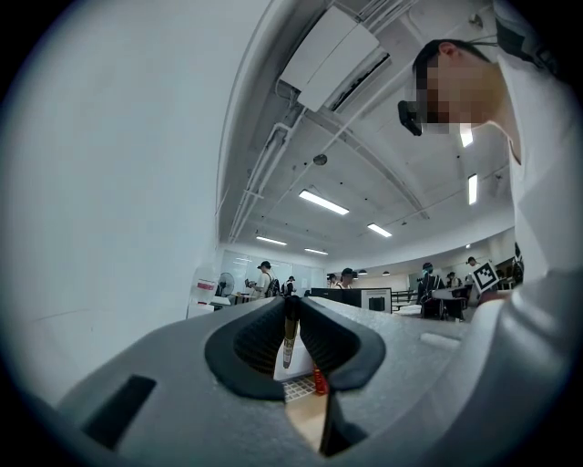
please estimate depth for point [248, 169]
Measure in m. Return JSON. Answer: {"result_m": 2.85}
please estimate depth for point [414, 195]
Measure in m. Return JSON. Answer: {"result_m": 2.95}
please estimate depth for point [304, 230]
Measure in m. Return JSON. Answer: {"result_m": 6.32}
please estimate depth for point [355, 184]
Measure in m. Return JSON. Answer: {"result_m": 3.25}
